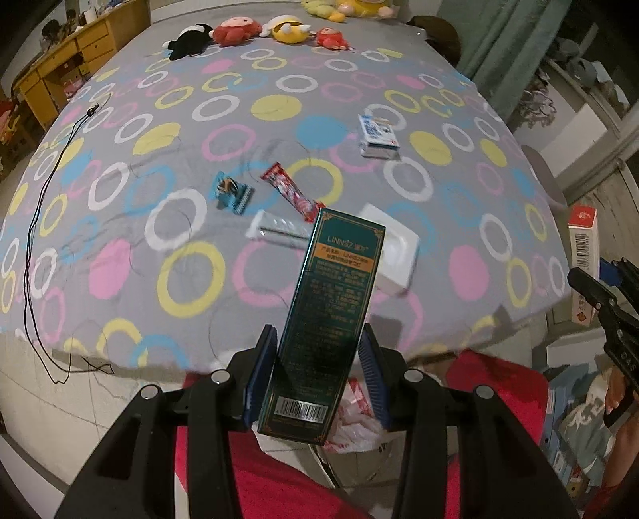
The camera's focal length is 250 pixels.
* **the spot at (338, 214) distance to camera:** 4.5 in
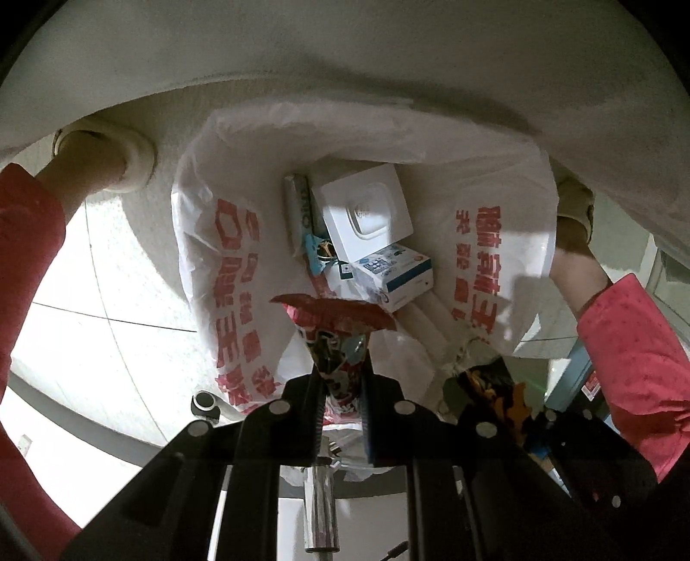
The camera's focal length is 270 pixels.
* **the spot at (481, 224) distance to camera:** 7.8 in
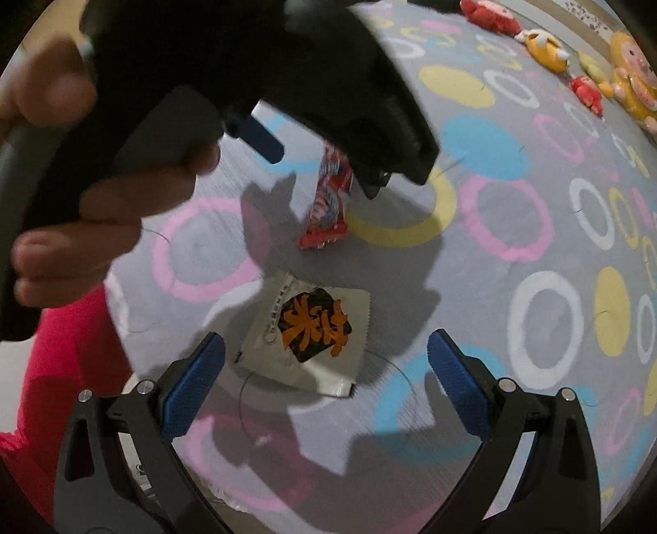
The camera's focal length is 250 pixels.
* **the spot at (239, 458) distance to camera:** 5.4 in
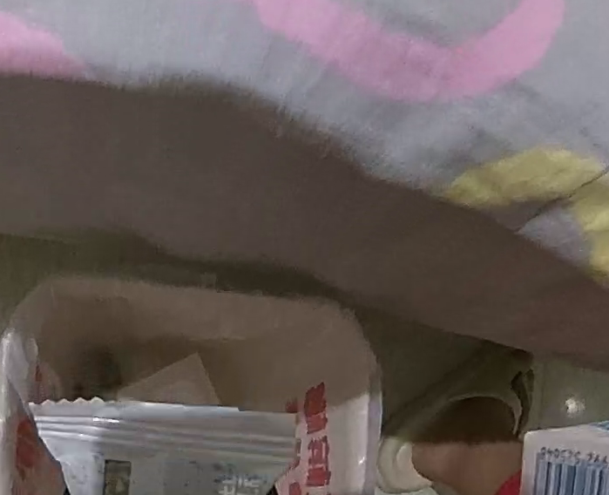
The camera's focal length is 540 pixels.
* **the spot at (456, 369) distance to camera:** 24.2 in
